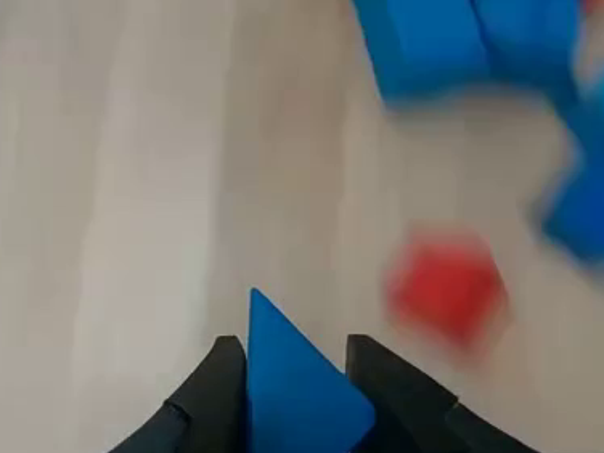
the small red plastic block at (445, 291) measured width = 0.038 metres.
